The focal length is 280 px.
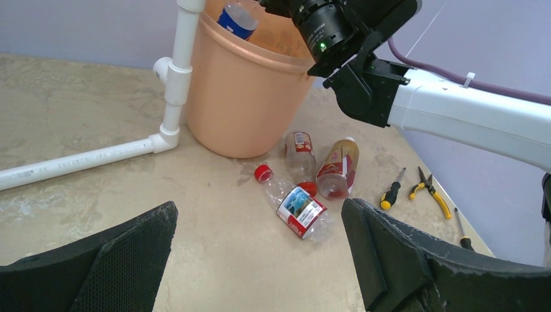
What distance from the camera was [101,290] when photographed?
0.261 feet

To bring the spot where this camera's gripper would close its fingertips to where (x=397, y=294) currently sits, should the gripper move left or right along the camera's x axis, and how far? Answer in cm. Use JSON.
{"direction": "right", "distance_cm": 4.6}

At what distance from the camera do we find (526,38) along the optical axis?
638 millimetres

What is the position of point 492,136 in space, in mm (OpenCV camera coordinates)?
(207, -22, 269)

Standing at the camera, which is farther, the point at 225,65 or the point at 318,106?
the point at 318,106

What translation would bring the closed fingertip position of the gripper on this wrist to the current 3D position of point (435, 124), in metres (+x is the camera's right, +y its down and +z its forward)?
(0.171, -0.060, 0.144)

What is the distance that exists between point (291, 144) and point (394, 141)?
0.394 m

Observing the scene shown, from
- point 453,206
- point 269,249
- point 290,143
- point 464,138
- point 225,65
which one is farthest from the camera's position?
point 453,206

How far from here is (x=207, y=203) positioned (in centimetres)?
47.3

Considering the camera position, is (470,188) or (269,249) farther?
(470,188)

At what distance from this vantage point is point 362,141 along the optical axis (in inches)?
30.10

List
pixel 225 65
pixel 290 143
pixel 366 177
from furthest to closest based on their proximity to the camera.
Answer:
pixel 366 177 > pixel 290 143 > pixel 225 65

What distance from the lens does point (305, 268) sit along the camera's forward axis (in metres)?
0.461

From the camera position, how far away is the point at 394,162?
2.487 feet

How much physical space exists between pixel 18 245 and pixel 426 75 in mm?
520

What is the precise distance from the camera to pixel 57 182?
1.326 ft

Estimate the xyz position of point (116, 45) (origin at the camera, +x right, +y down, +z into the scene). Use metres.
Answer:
(-0.351, -0.242, 0.594)

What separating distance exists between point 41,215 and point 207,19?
0.345 m

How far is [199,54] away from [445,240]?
0.639m

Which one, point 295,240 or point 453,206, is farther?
point 453,206

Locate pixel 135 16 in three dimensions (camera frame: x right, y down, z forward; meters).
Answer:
(-0.296, -0.291, 0.567)

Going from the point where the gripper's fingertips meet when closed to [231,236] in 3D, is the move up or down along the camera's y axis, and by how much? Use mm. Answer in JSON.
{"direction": "down", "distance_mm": 101}

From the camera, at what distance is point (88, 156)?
41.8 centimetres

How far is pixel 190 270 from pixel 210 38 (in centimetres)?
32.6

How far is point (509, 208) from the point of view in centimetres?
67.4

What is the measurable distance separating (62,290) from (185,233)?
1.255ft

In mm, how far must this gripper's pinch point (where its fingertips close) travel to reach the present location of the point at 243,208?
354
